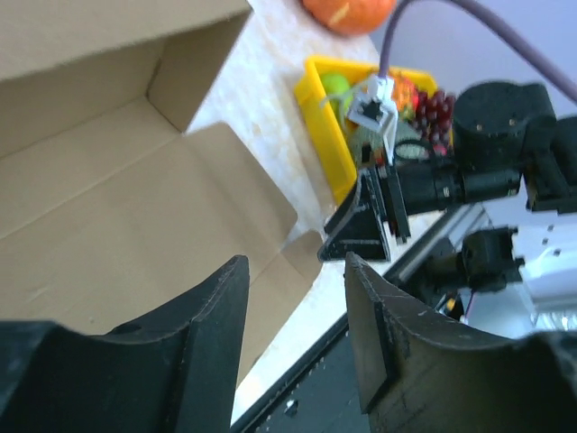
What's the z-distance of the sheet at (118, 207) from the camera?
The camera is 13.4 inches from the sheet at (118, 207).
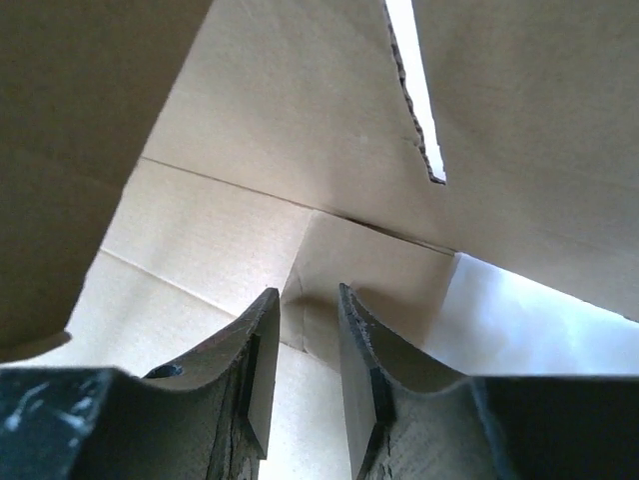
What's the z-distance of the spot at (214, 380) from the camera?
The camera is 2.6 inches from the spot at (214, 380).
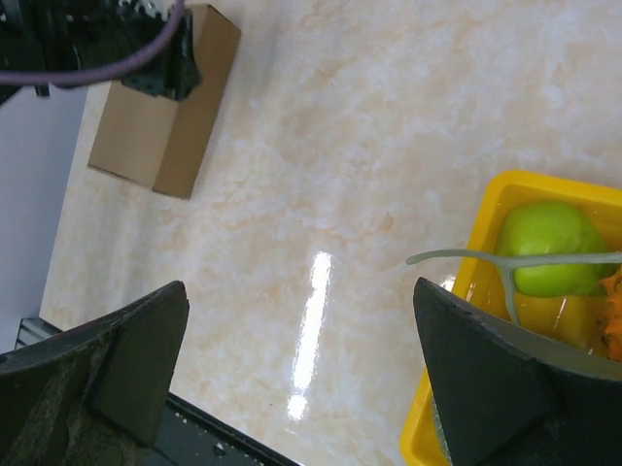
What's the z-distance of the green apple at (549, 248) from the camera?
The camera is 10.3 inches from the green apple at (549, 248).
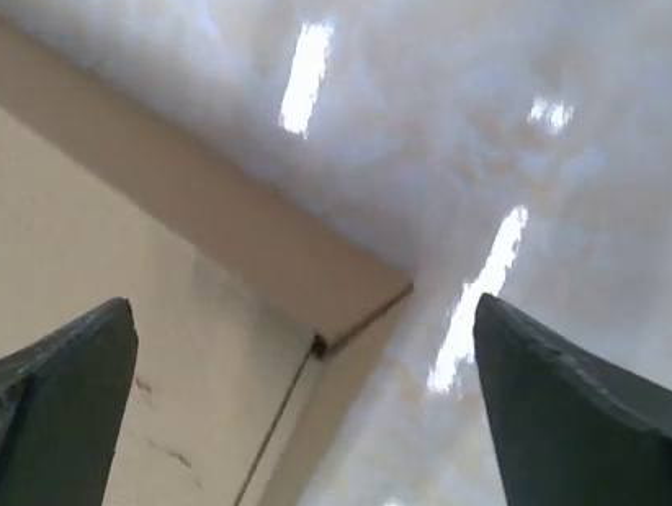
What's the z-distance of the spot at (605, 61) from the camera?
The camera is 6.6 inches from the spot at (605, 61).
